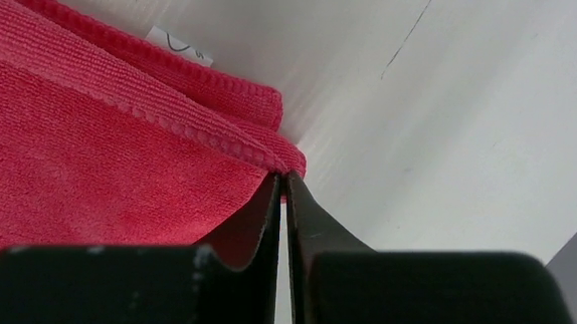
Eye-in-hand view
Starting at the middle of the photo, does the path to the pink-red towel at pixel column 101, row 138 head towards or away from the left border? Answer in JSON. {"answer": "towards"}
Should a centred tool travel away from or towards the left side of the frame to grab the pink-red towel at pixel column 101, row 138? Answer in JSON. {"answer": "towards"}
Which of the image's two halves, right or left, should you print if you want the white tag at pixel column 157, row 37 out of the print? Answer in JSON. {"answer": "right"}
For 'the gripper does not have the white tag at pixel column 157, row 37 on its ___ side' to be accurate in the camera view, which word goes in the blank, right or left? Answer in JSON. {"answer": "right"}
